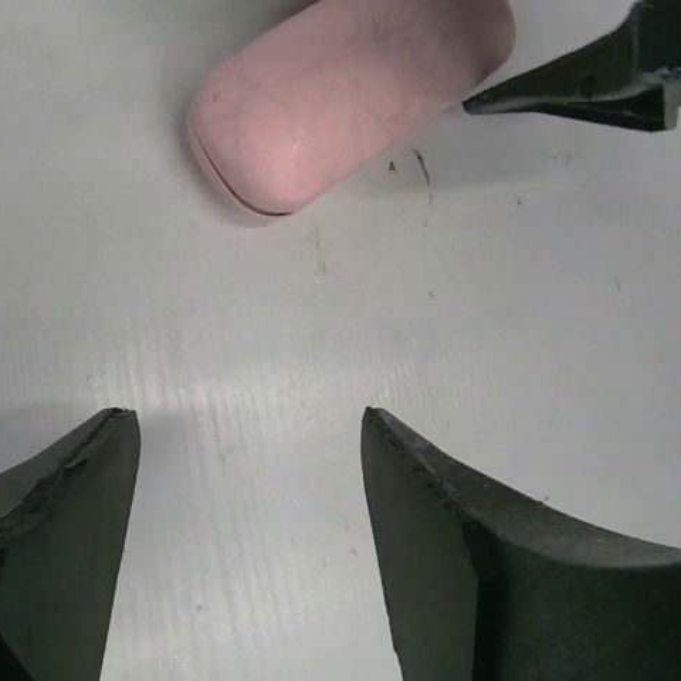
left or right from the jaws to the pink case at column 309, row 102: Right.
